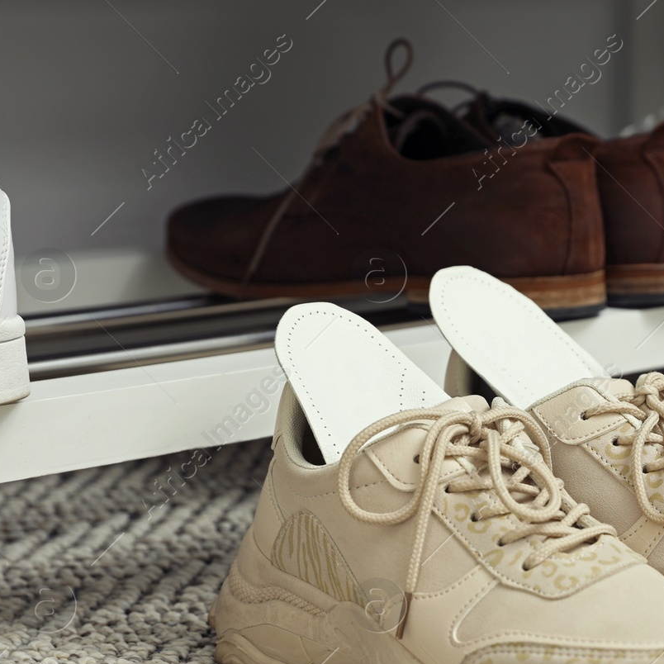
<question>Determine whether the tied shoelace bow at column 478, row 475 is narrower than 7 centimetres. Answer yes or no.</question>
<answer>No.</answer>
<question>depth of the tied shoelace bow at column 478, row 475</question>
<answer>67.5 centimetres.</answer>
